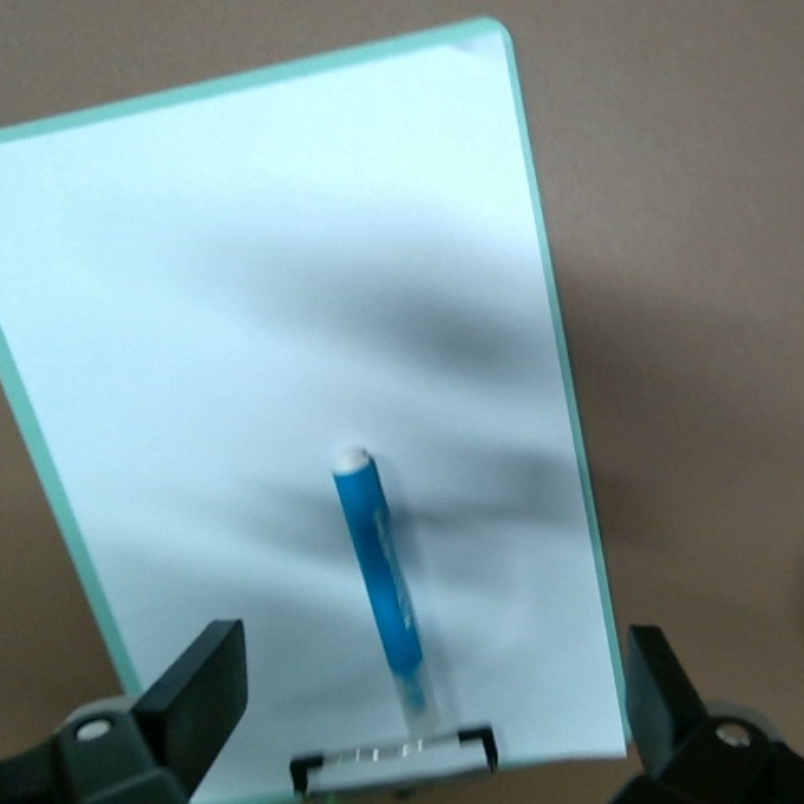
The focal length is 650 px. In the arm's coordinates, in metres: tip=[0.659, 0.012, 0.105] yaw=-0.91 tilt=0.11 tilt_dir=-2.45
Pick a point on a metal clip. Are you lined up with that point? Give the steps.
Metal clip: pixel (394, 757)
Spot straight below the gripper: (455, 491)
Error right in the image ≈ -0.031 m
Error up in the image ≈ -0.131 m
Image right, in the arm's axes = (cos(yaw), sin(yaw)) = (cos(-0.91), sin(-0.91)) = (0.614, -0.790)
Image up, in the arm's axes = (-sin(yaw), cos(yaw)) = (0.790, 0.614)
Move = error right × image right + error up × image up = -0.031 × (0.614, -0.790) + (-0.131) × (0.790, 0.614) = (-0.123, -0.056) m
Goal = tip + move = (0.659, 0.012) + (-0.123, -0.056) = (0.536, -0.044) m
Length of the move = √((-0.123)² + (-0.056)²) = 0.135 m
Lined up (within 0.02 m)? 0.135 ≥ 0.02, so no
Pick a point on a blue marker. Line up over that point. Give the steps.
Blue marker: pixel (381, 578)
Spot straight below the gripper: (455, 491)
Error right in the image ≈ -0.031 m
Error up in the image ≈ -0.033 m
Image right, in the arm's axes = (cos(yaw), sin(yaw)) = (cos(-0.91), sin(-0.91)) = (0.614, -0.790)
Image up, in the arm's axes = (-sin(yaw), cos(yaw)) = (0.790, 0.614)
Move = error right × image right + error up × image up = -0.031 × (0.614, -0.790) + (-0.033) × (0.790, 0.614) = (-0.045, 0.004) m
Goal = tip + move = (0.659, 0.012) + (-0.045, 0.004) = (0.614, 0.016) m
Length of the move = √((-0.045)² + 0.004²) = 0.045 m
Already lined up (within 0.02 m)? 0.045 ≥ 0.02, so no
